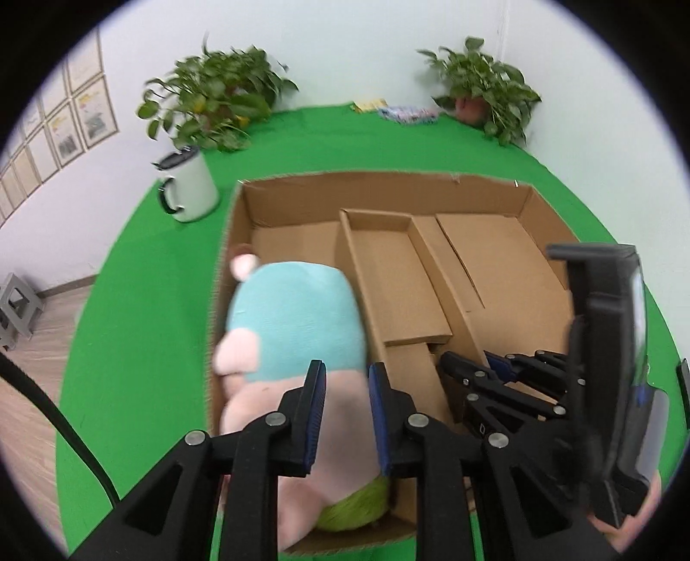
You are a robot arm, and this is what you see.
farther one between the point at x=369, y=156 and the point at x=225, y=341: The point at x=369, y=156.
the point at x=423, y=190 camera range: 33.1 cm.
shallower of the point at x=243, y=372 and the point at x=337, y=293: The point at x=243, y=372.
depth difference (the point at x=453, y=372 farther than the point at x=470, y=467): 10.5 cm.
